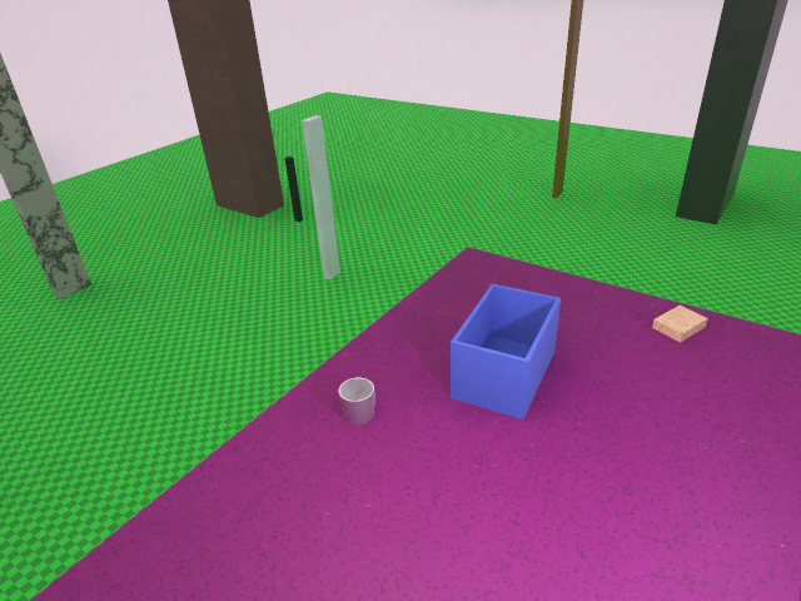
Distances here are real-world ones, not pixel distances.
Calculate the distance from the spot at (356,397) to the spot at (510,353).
28.3 centimetres.
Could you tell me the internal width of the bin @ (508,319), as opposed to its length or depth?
10.6 centimetres.
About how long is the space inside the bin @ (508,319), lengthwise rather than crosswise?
17.1 centimetres.
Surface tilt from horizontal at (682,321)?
0 deg.
